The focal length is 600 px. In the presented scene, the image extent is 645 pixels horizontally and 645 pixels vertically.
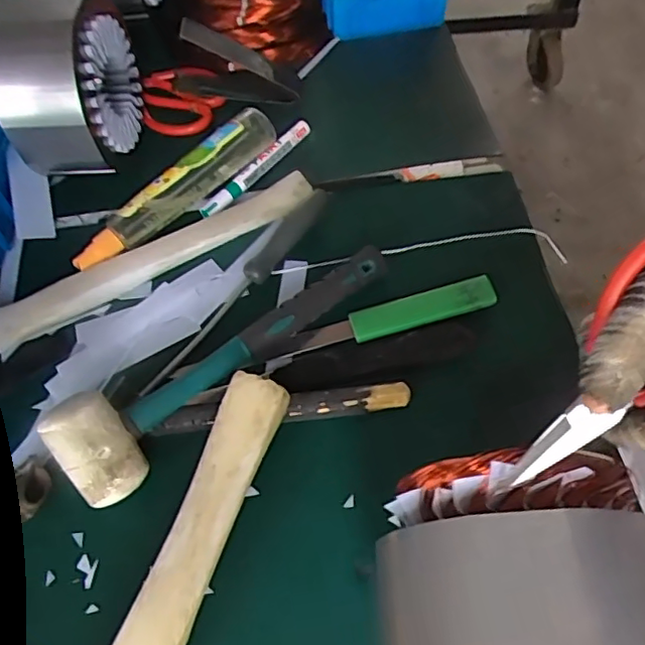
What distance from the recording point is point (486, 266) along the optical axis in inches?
19.70

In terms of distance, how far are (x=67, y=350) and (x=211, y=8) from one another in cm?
40.2

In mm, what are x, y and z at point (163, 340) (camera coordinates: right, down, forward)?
(-133, 15, 499)

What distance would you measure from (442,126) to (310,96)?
0.24 m

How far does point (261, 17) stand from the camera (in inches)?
24.90

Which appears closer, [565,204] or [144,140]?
[144,140]

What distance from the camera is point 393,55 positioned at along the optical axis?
697mm

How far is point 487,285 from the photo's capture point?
47.9 centimetres

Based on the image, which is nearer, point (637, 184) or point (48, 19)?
point (48, 19)

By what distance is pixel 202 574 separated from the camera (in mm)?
363

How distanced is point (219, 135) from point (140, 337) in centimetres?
19.6

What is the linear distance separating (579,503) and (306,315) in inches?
9.84

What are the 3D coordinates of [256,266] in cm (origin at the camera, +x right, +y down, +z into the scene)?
(-5.6, -4.7, 50.6)

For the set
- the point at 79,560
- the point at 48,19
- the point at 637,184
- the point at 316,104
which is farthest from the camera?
the point at 637,184

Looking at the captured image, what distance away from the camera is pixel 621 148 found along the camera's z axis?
144.4 cm

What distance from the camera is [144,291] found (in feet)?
1.69

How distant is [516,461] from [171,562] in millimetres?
216

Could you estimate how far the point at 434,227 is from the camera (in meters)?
0.54

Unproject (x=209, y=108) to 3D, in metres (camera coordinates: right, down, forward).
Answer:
(-0.114, -0.215, 0.598)

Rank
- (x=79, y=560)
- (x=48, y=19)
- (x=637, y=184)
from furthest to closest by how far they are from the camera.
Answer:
(x=637, y=184) → (x=48, y=19) → (x=79, y=560)

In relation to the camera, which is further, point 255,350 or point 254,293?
point 254,293

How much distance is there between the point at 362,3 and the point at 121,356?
434mm

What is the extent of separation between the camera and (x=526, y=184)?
1.46 metres
